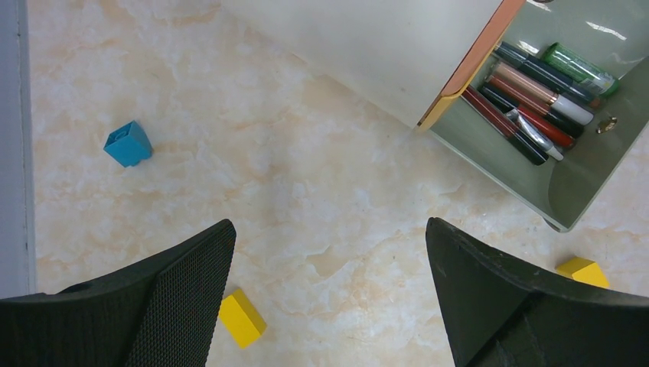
**Question:** I want the depth gap: how far behind pixel (221, 237) is pixel (492, 187)?
[A] 202mm [B] 135mm [C] 300mm [D] 91mm
**Answer:** [A]

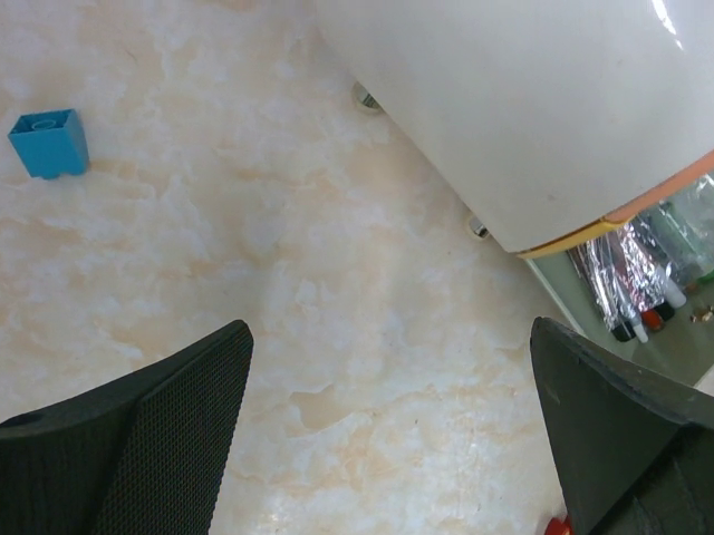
**Question:** I want the depth gap: how far behind pixel (411, 135) is pixel (464, 241)?
[A] 50mm [B] 179mm [C] 94mm [D] 26mm
**Answer:** [C]

